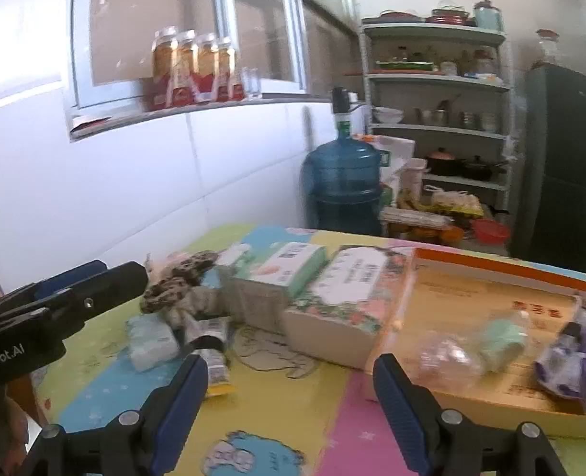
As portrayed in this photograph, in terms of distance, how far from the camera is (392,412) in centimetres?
8.3

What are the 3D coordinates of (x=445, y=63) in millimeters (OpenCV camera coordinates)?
(1075, -1303, 1643)

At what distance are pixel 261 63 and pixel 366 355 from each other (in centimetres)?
108.3

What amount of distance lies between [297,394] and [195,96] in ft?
1.926

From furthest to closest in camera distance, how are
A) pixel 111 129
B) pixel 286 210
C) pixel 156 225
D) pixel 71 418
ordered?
pixel 286 210, pixel 156 225, pixel 111 129, pixel 71 418

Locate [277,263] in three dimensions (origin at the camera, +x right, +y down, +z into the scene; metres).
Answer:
(-0.016, 0.026, 0.304)

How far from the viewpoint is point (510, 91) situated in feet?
4.362

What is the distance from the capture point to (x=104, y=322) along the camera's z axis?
0.352 m

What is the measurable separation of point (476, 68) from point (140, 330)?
2.393 m

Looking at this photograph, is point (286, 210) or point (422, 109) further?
point (422, 109)

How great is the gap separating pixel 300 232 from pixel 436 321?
317 millimetres

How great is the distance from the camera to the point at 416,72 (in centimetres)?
159.6

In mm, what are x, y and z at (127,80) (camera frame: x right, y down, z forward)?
(-339, -343, 477)

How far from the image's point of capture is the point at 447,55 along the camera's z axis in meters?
1.657

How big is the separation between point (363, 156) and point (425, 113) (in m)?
1.184

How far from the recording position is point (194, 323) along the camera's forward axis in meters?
0.284

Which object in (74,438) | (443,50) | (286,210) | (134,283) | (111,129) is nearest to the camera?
(74,438)

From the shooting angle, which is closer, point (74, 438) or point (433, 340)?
point (74, 438)

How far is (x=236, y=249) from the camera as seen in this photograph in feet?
1.063

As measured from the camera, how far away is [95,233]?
0.396m

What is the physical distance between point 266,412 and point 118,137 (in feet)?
1.534

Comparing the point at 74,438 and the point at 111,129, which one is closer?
the point at 74,438

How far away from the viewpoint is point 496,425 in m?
0.151
